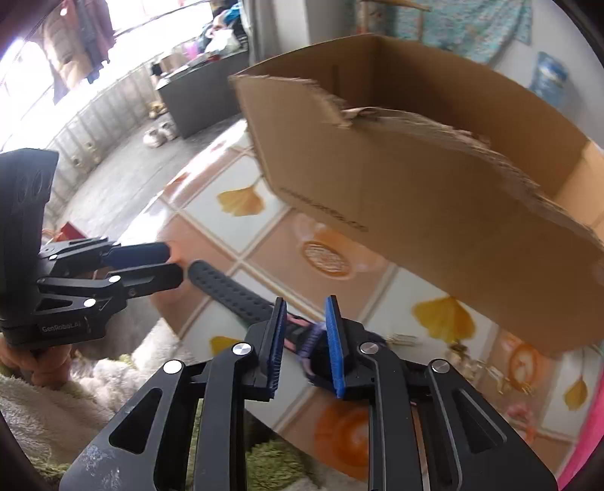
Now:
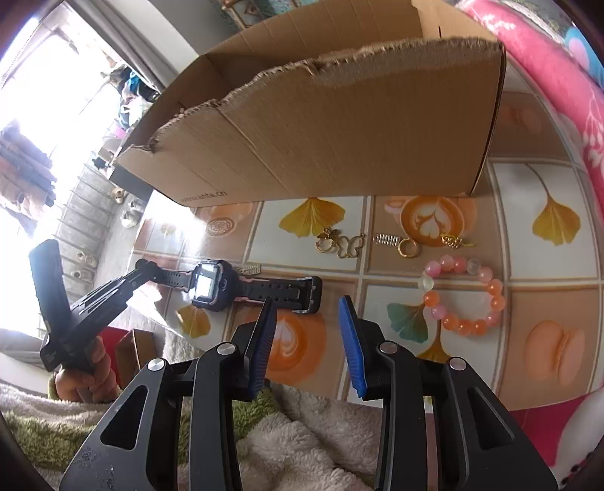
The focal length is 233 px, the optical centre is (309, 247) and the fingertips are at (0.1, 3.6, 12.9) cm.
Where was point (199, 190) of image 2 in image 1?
[331, 202]
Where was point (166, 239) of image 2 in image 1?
[223, 217]
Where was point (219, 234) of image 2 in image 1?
[324, 271]
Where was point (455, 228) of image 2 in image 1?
[531, 379]
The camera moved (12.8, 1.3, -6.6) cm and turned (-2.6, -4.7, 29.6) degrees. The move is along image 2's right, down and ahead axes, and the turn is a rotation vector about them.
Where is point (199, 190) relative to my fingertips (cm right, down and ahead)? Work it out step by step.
Match in image 1: (331, 202)
Lens distortion: too large to triangulate
Depth ~ 22.2 cm
Right of the camera ~ -11.7 cm
Down from the camera ~ -6.0 cm
From the fingertips = (right, down, depth) - fingertips = (-11.7, -6.0, 22.2) - (0.1, 3.6, 12.9) = (-11.8, -9.6, 9.3) cm
Would the fingertips close on that exact spot? no
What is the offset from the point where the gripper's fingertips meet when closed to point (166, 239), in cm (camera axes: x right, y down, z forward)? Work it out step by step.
Match in image 1: (223, 217)
Lens distortion: too large to triangulate
Depth ~ 27.5 cm
Right of the camera ~ -19.6 cm
Down from the camera ~ -1.0 cm
From the fingertips = (right, down, depth) - fingertips = (-19.6, -1.0, 27.5) - (0.1, 3.6, 12.9) = (-19.7, -4.6, 14.6) cm
Would the fingertips close on that exact spot? no
